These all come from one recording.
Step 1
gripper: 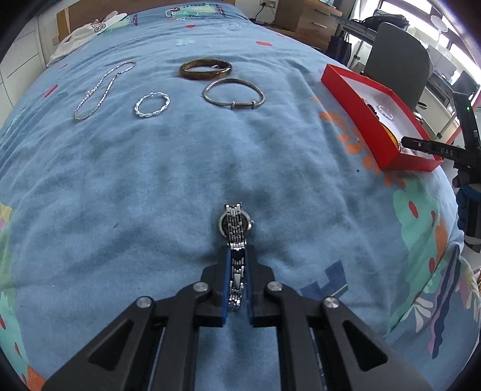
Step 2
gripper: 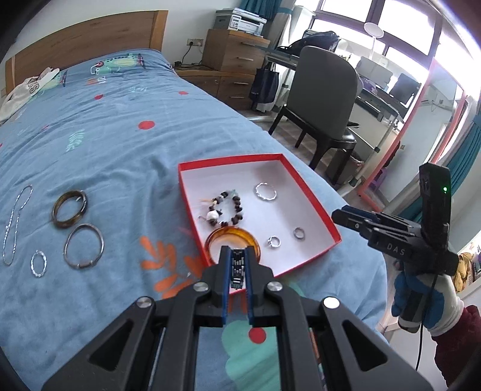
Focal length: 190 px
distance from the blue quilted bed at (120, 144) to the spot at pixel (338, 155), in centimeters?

About 138.1 cm apart.

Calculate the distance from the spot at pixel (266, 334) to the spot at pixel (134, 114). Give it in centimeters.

Estimated: 58.6 cm.

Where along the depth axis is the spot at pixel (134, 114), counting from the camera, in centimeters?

Approximately 42.7 cm.

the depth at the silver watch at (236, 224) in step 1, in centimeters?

11.7 cm from the camera.

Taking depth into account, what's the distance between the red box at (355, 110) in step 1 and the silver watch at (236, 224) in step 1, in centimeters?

Around 23.1 cm, point to point.

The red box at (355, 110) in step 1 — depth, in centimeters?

The depth is 19.7 cm.

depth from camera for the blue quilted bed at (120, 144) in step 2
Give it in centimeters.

Depth: 32.7 cm.

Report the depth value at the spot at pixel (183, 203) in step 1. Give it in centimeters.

Depth: 12.2 cm.

